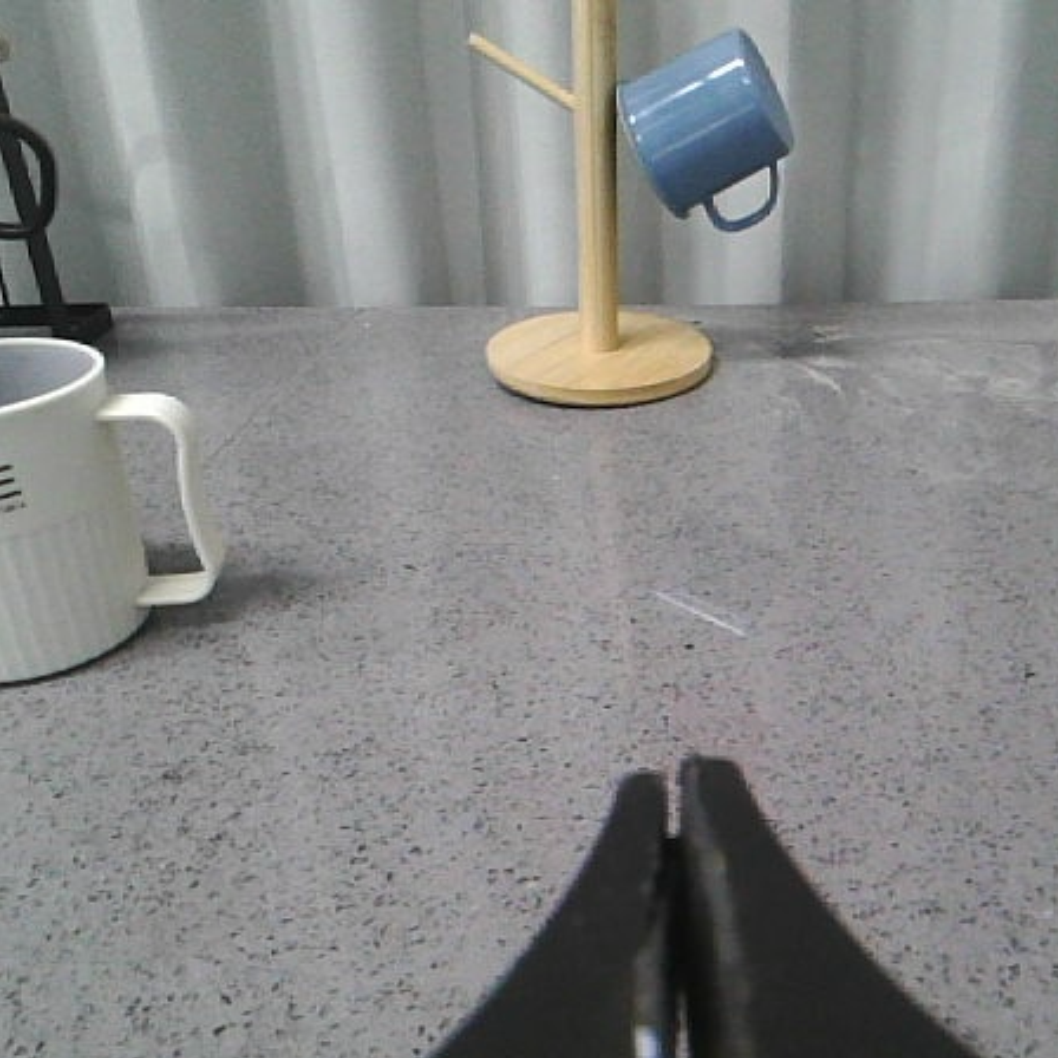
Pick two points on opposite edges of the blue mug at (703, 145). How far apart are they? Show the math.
Physical size: about 7.6 cm
Endpoints: (648, 173), (783, 106)
Size in pixels = sqrt((783 - 648)^2 + (173 - 106)^2) = 151 px
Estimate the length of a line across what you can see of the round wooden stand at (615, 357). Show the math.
Physical size: about 12.4 cm
Endpoints: (487, 357), (712, 357)
Size in pixels = 712 - 487 = 225 px
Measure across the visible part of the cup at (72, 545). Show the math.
Physical size: about 11.1 cm
Endpoints: (72, 343), (72, 667)
Size in pixels = 667 - 343 = 324 px
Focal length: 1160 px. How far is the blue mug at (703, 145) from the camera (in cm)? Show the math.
Distance = focal length * physical size / size in pixels = 1160 * 7.6 / 151 = 58.4 cm
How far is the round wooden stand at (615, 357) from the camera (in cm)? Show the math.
Distance = focal length * physical size / size in pixels = 1160 * 12.4 / 225 = 63.9 cm
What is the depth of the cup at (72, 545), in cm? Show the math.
Distance = focal length * physical size / size in pixels = 1160 * 11.1 / 324 = 39.7 cm
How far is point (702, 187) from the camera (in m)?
0.584
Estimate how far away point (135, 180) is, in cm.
75.4
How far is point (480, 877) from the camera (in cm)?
31.0
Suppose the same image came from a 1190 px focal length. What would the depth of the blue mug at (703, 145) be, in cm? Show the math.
Distance = focal length * physical size / size in pixels = 1190 * 7.6 / 151 = 59.9 cm
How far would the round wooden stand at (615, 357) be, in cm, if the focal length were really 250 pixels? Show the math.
Distance = focal length * physical size / size in pixels = 250 * 12.4 / 225 = 13.8 cm
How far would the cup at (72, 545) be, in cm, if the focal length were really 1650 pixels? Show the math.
Distance = focal length * physical size / size in pixels = 1650 * 11.1 / 324 = 56.5 cm
